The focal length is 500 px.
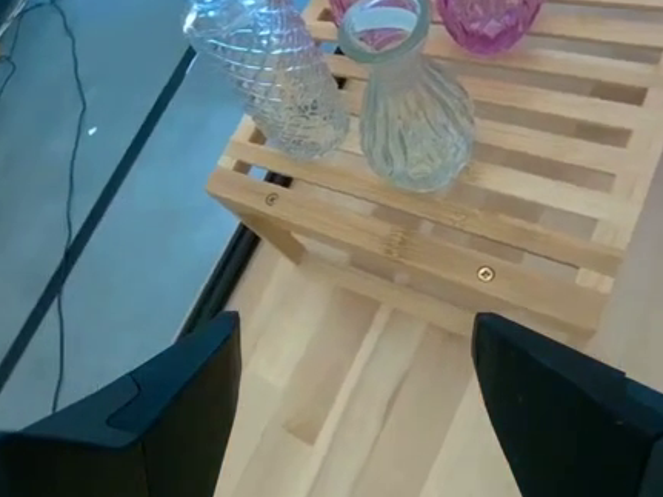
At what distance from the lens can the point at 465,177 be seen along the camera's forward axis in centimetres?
28.2

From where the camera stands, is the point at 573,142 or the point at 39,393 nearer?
the point at 573,142

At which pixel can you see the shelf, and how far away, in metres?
(506,210), 0.278 metres

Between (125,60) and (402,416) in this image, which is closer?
(402,416)

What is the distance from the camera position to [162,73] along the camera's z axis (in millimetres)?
1974

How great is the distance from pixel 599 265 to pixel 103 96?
2197 mm

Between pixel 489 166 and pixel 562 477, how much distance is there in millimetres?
226

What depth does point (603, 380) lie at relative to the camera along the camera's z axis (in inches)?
2.95

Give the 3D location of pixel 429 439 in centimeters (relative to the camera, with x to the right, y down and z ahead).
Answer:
(7.7, 15.0, 39.6)

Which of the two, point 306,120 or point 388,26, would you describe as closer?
point 388,26

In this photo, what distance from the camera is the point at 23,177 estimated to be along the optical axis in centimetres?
201.2

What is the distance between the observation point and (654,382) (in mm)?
364

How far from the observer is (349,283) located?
0.463 meters

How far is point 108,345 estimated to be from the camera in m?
1.569

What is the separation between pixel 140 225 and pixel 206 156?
13.20 inches

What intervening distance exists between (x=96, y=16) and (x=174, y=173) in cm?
111.8

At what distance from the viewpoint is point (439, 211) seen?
0.280 metres

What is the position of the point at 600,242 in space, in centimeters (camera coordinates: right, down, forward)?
(13.2, -0.3, 24.8)
